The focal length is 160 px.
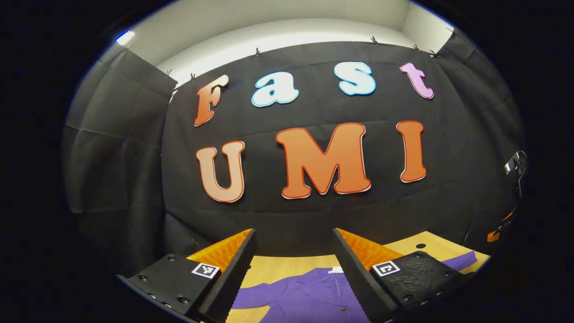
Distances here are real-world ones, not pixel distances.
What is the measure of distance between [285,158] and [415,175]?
0.580 meters

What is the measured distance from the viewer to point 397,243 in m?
0.557

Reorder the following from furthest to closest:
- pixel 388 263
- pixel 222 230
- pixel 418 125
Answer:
pixel 222 230 → pixel 418 125 → pixel 388 263

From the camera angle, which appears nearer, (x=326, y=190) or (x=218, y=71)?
(x=326, y=190)

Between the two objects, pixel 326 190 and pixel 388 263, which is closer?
pixel 388 263

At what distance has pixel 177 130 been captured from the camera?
0.818 metres

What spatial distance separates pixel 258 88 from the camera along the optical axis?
29.02 inches

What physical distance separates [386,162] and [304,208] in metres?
0.417

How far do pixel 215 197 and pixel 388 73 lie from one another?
1.116m

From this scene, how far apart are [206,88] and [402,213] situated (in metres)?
1.372

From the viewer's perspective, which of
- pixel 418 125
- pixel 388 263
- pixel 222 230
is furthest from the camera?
pixel 222 230

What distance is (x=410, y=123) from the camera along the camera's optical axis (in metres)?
0.494

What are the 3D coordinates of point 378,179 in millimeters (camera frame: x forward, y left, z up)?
(570, -385, -85)

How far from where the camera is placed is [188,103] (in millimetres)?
846

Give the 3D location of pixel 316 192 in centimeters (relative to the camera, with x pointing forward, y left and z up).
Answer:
(63.2, -12.3, -14.8)

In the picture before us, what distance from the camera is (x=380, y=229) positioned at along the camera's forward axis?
57.1 centimetres

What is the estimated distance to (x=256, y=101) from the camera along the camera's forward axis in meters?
0.730

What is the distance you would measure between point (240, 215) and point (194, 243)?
45.2 centimetres

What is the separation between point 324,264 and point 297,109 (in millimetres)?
834

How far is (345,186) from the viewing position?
59.6cm

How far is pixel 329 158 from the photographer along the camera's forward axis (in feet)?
2.012

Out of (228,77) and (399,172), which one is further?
(228,77)

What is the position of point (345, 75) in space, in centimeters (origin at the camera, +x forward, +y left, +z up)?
(59.8, -27.3, 46.8)
